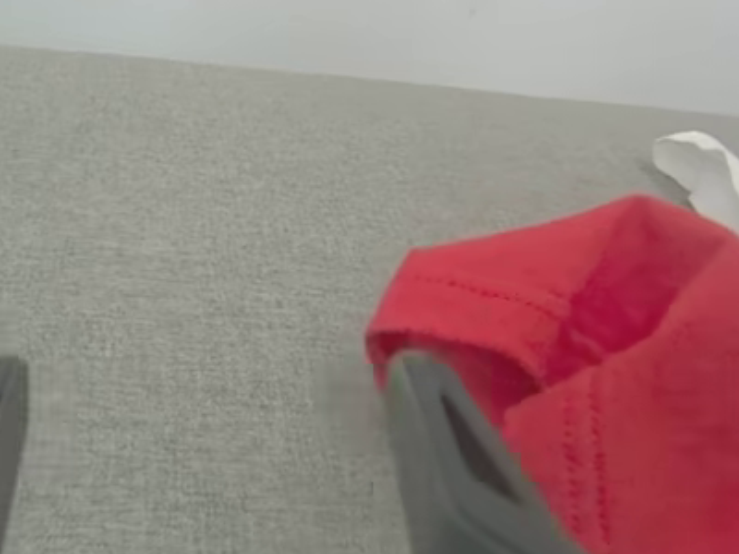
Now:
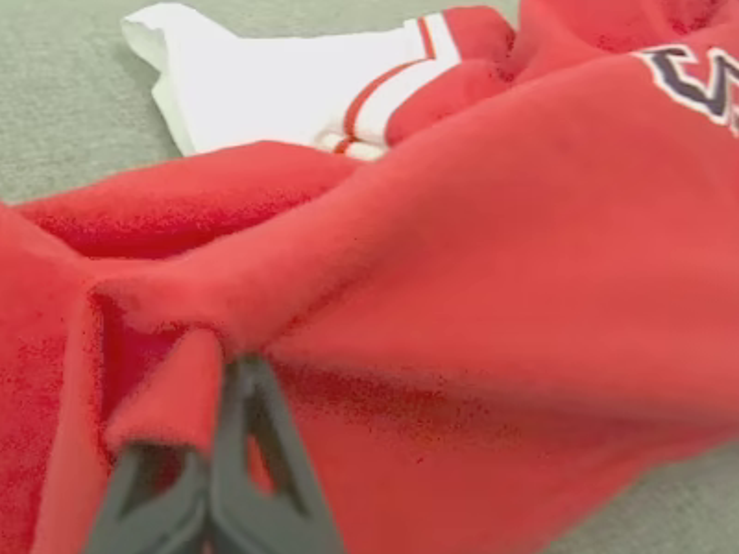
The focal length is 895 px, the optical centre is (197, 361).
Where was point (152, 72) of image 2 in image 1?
[679, 186]
